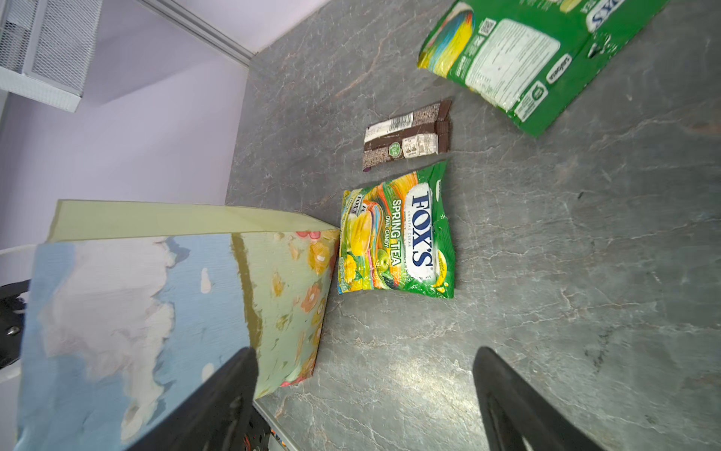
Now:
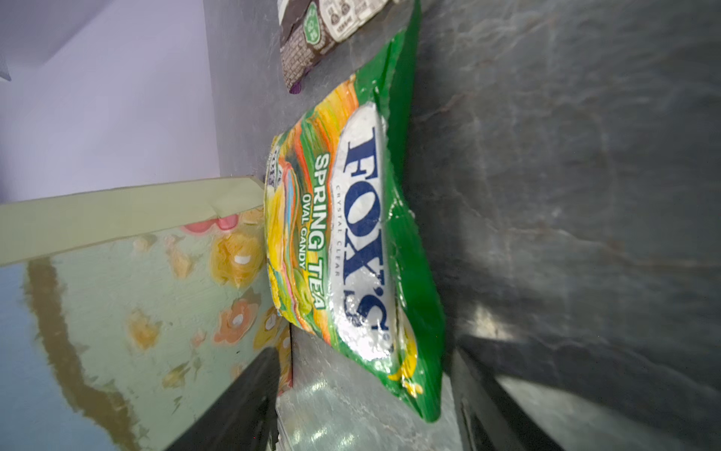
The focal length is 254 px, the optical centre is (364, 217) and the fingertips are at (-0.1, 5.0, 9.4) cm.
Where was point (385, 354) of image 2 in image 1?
[431, 275]
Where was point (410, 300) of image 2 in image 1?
[443, 248]
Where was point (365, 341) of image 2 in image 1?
[422, 272]
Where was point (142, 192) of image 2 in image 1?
[268, 210]
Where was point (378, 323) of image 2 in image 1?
[428, 263]
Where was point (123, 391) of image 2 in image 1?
[263, 319]
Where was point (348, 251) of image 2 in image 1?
[414, 236]
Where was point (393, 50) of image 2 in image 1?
[437, 168]
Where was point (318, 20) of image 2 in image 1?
[399, 149]
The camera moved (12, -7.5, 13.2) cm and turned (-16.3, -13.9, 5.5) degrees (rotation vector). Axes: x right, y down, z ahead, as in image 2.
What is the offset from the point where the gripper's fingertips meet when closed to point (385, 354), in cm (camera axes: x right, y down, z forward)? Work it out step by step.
Same point in image 1: (431, 275)
Lens distortion: small
Without the rotation = (431, 275) rotated by (16.3, 13.9, -5.5) degrees = (503, 193)
Disparity in y = 193 − 354 = -161 px
Pixels from centre = 193 − 217 = -24 px
Depth = (focal length × move down − pixels from centre × move ahead) / disparity = (254 × (-7.5) − (-24) × 13.2) / (-161) = (-1905 − (-316.8)) / (-161) = -1588.2 / (-161) = 9.9 cm
Right of the camera ≈ 0.8 cm
Down from the camera ≈ 5.0 cm
Offset = (right, down, depth) − fingertips = (0.8, 5.0, 9.9) − (-0.1, 5.0, 9.4) = (0.9, 0.0, 0.5) cm
Is that point where the fingertips would close? yes
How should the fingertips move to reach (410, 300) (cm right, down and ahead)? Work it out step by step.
Same point in image 1: (443, 248)
Lens distortion: small
Without the rotation = (443, 248) rotated by (16.3, 13.9, -5.5) degrees = (519, 162)
Disparity in y = 162 − 300 = -138 px
Pixels from centre = 162 − 217 = -55 px
Depth = (focal length × move down − pixels from centre × move ahead) / disparity = (254 × (-7.5) − (-55) × 13.2) / (-138) = (-1905 − (-726)) / (-138) = -1179 / (-138) = 8.5 cm
Right of the camera ≈ 1.5 cm
Down from the camera ≈ 2.6 cm
Offset = (right, down, depth) − fingertips = (1.5, 2.6, 8.5) − (-0.1, 5.0, 9.4) = (1.6, -2.4, -0.9) cm
Is that point where the fingertips would close? no
